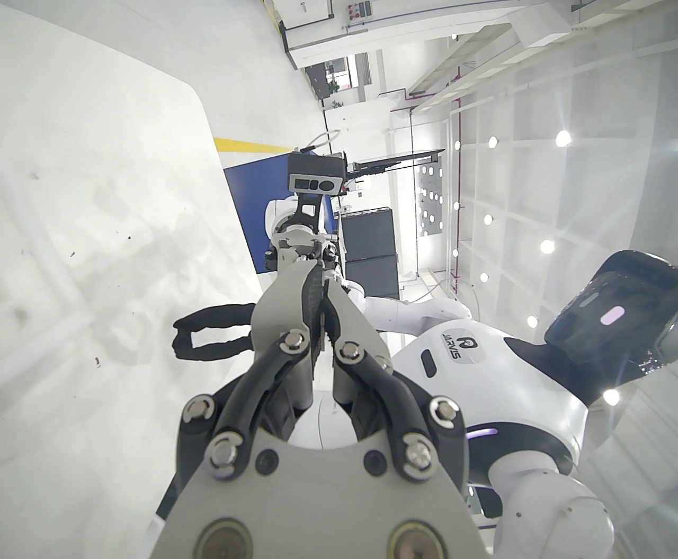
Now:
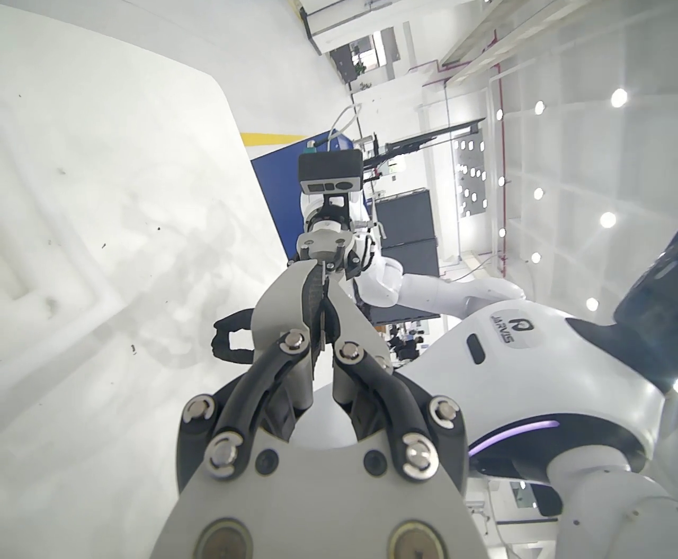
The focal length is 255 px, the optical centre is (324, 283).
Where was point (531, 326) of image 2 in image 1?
[475, 344]
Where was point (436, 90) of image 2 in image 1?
[402, 116]
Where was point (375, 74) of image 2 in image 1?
[347, 94]
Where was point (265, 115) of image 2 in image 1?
[238, 122]
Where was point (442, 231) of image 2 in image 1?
[402, 248]
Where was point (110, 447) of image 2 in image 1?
[72, 462]
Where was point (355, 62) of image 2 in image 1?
[329, 81]
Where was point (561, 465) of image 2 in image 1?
[500, 468]
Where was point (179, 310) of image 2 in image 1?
[145, 322]
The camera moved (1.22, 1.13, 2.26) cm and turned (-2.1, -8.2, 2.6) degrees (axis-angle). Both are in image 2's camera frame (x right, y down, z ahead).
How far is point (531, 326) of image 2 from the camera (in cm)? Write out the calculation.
Match in image 1: (475, 344)
Lens distortion: too large to triangulate
Depth ≈ 38.1 cm
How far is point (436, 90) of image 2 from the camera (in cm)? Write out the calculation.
Match in image 1: (402, 116)
Lens distortion: too large to triangulate
Depth ≈ 584.4 cm
